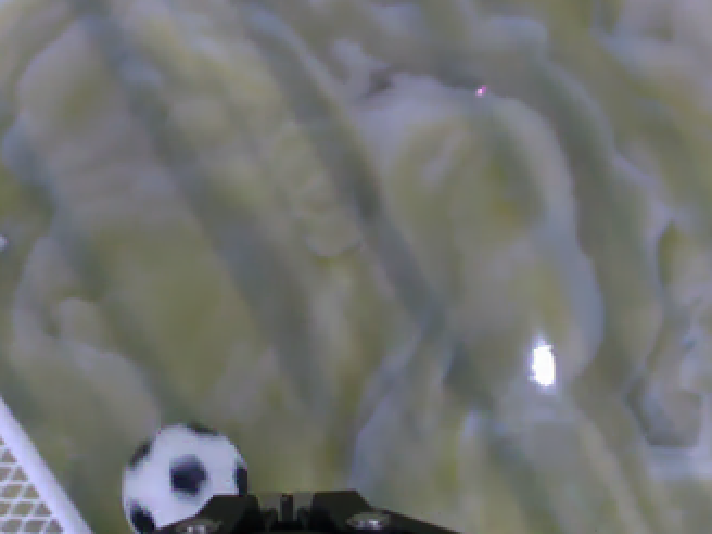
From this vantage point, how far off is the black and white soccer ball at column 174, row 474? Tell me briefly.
Somewhere near 28.6 cm.
